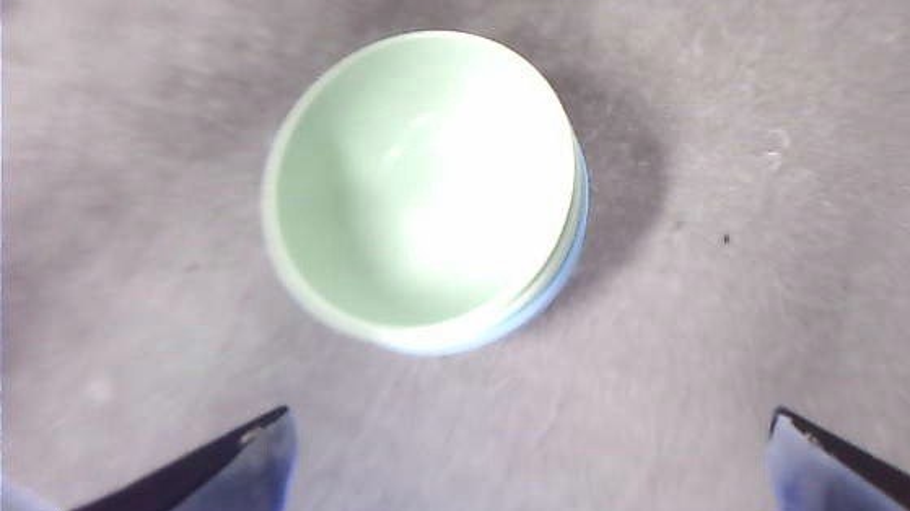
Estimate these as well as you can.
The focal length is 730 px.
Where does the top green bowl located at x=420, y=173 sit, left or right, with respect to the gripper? Left, as far as I can tell.
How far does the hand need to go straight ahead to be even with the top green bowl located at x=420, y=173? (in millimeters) About 264 millimeters along the axis.
